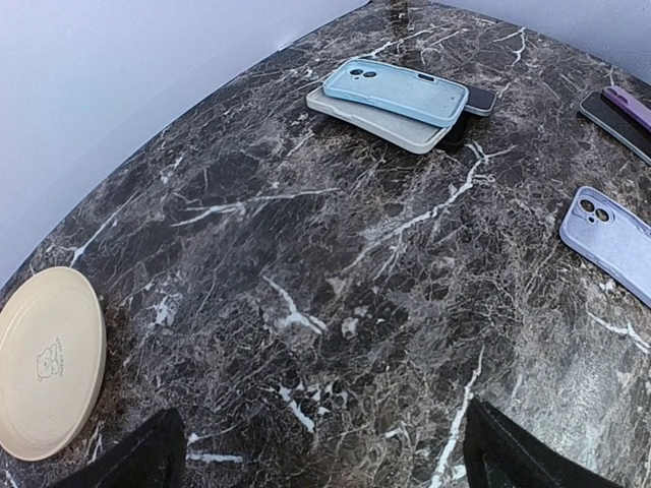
Right or left: which direction should I push the round cream plate at (x=53, y=336) to close its gap with the photo's centre line?

Right

If each half of the frame held a separate inventory, which half's inventory, left or right, would contain the grey phone case at (x=600, y=229)?

Right

Would the grey phone case at (x=600, y=229) have to move rightward in the picture to reach its centre?

No

